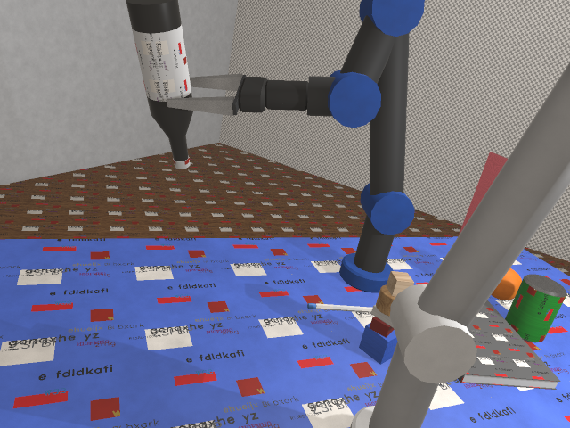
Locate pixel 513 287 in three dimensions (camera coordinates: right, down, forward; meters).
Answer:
(0.479, 0.154, 0.931)

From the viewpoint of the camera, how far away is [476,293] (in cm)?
42.1

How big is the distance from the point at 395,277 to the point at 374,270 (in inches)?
9.06

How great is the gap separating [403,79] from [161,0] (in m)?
0.405

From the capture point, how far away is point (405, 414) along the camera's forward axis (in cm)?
48.1

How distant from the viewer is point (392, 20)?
0.700m

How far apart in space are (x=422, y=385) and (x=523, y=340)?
44.7 centimetres

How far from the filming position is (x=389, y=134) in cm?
78.7

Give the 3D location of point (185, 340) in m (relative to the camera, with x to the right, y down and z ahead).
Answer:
(-0.148, 0.188, 0.662)

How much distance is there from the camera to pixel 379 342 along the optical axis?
690 millimetres

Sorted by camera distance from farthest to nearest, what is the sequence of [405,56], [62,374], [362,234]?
[362,234] > [405,56] > [62,374]

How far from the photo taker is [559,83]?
37.5 centimetres

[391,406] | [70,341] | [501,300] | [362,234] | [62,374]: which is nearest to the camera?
[391,406]

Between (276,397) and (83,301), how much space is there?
0.341 metres

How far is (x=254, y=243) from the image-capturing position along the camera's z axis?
3.261ft

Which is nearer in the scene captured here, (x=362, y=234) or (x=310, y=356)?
(x=310, y=356)

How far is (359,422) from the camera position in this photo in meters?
0.535

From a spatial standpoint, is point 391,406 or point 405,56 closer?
point 391,406

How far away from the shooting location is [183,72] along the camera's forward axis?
0.726m

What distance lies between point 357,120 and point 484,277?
1.230 ft

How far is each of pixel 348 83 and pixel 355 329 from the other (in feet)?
1.348

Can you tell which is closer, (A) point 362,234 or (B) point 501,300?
(A) point 362,234

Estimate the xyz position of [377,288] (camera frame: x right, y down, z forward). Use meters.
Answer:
(0.184, 0.149, 0.886)
